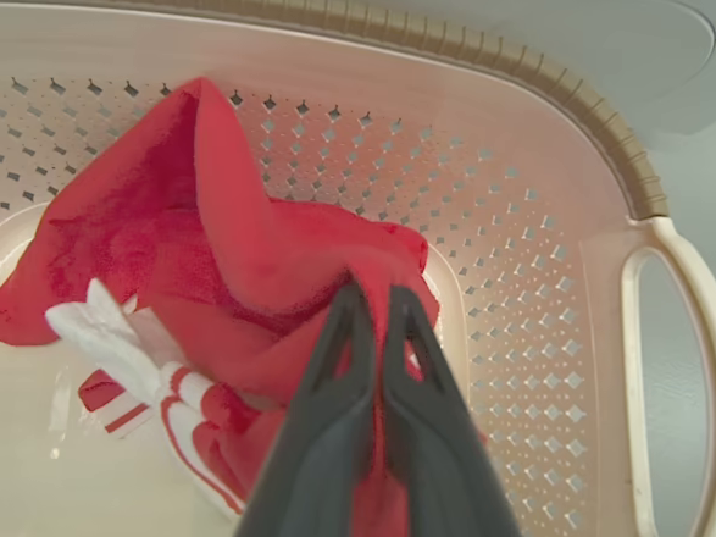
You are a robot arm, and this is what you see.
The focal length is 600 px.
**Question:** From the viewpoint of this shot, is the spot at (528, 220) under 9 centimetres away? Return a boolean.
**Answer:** False

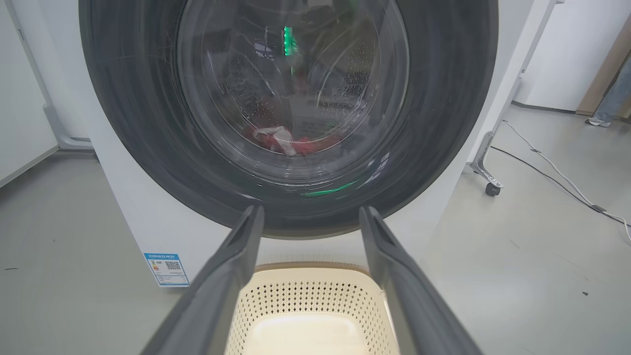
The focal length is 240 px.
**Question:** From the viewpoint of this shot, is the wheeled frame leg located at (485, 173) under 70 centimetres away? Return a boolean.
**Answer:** False

